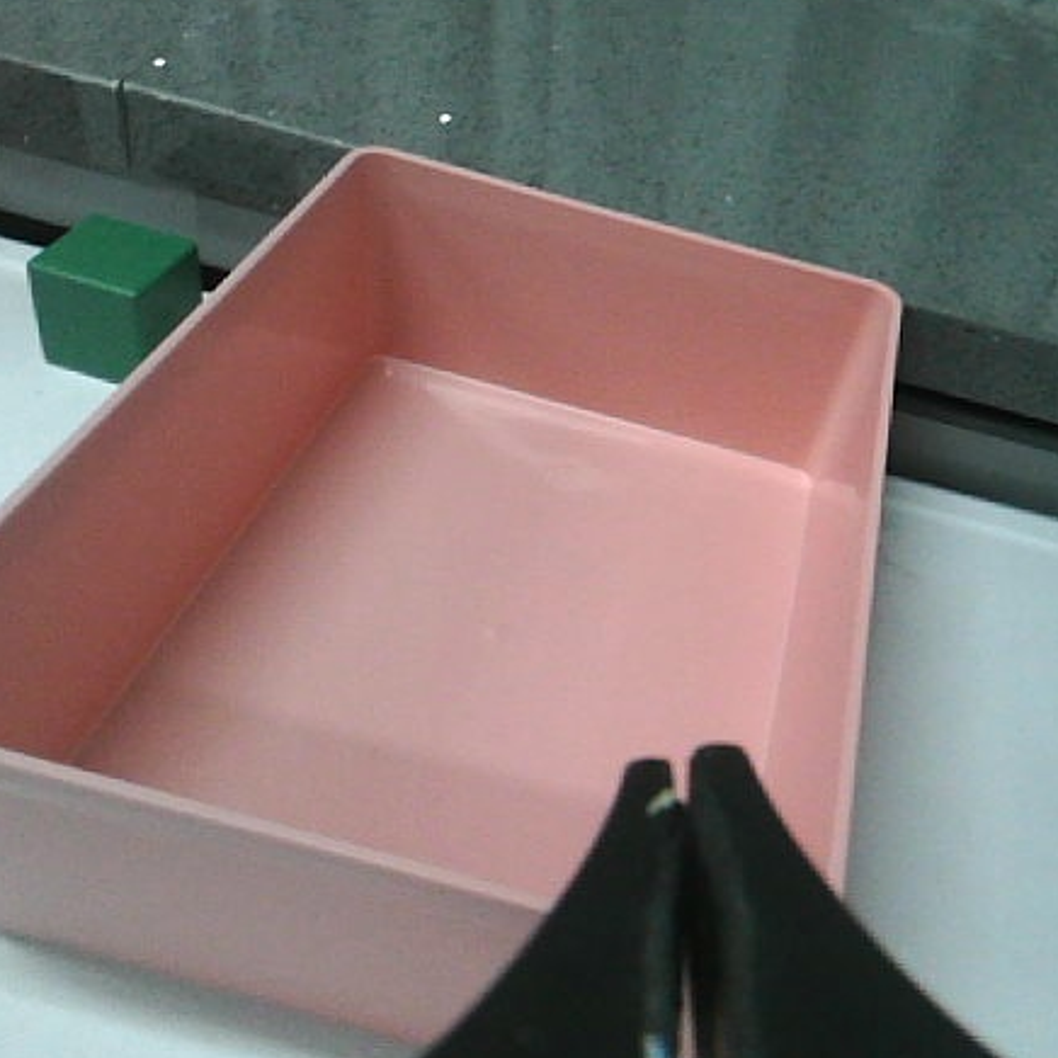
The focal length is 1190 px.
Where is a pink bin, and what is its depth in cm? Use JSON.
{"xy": [867, 501], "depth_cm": 40.5}
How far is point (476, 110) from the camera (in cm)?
56.6
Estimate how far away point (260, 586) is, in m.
0.443
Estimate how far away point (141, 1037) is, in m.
0.326
